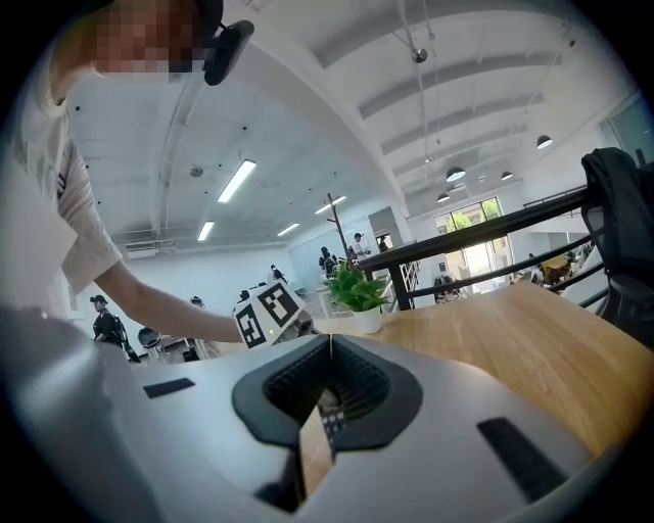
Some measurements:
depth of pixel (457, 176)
112.0 in
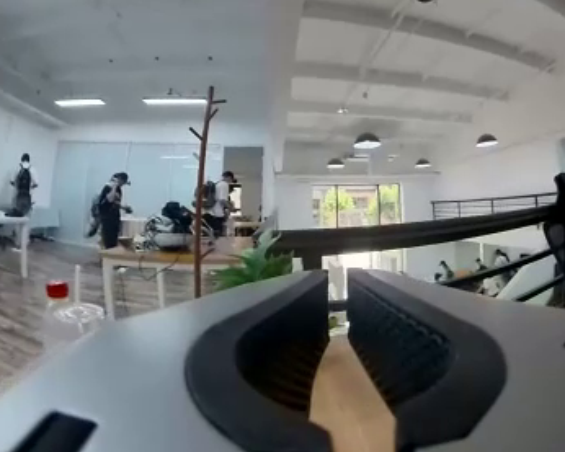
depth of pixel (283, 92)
84.4 in
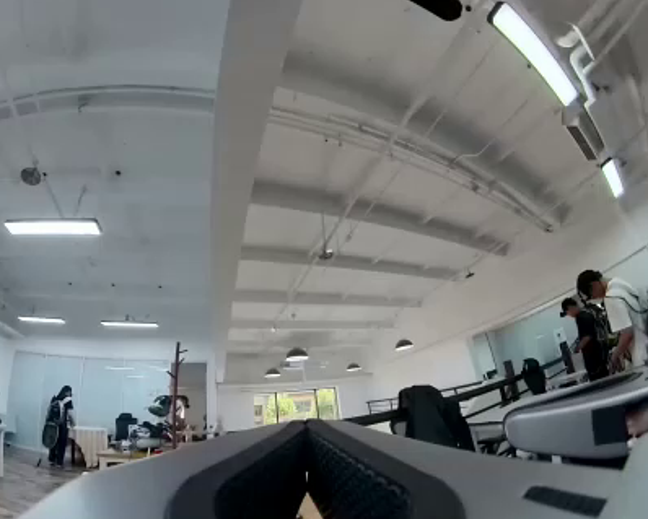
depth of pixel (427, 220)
157.2 in
